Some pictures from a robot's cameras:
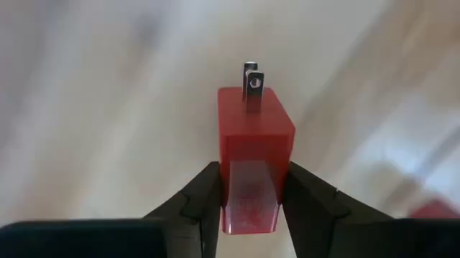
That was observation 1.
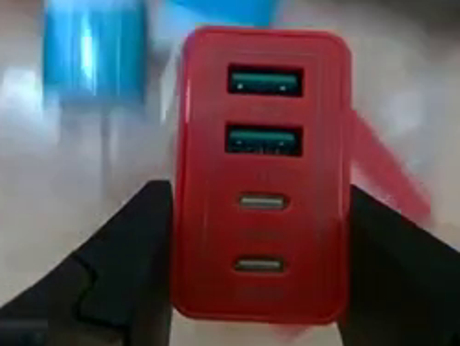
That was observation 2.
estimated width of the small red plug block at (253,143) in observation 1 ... 1.0 in
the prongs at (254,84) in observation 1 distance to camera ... 3.6 in
